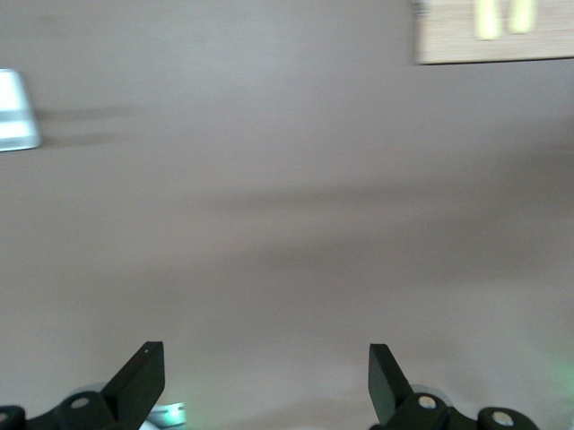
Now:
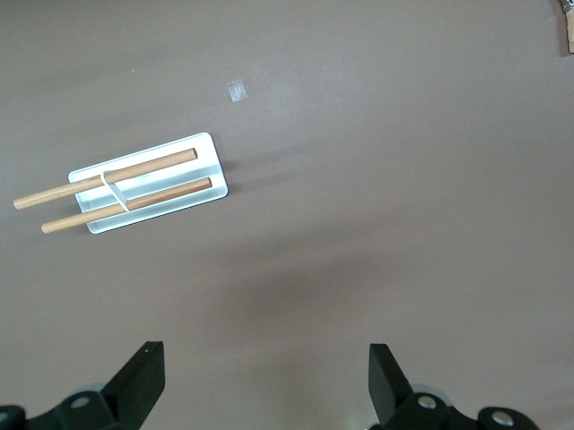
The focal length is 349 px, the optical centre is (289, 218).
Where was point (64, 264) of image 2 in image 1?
out of view
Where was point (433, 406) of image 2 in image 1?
on the gripper
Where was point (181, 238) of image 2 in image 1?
out of view
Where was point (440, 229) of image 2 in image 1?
[268, 220]
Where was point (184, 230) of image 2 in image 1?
out of view
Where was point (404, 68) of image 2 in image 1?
[246, 42]
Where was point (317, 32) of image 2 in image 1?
out of view
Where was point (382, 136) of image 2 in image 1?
[215, 113]
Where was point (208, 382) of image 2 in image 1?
[13, 339]
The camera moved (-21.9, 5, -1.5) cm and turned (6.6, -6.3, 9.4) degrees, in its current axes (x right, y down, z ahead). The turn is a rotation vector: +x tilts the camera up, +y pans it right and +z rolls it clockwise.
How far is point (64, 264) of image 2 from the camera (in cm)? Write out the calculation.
Match in image 1: out of view, so can't triangulate
Depth by eye ≈ 58.7 cm
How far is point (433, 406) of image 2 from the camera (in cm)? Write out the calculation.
Match in image 1: it moves with the camera, so can't triangulate
Depth by eye ≈ 10.1 cm
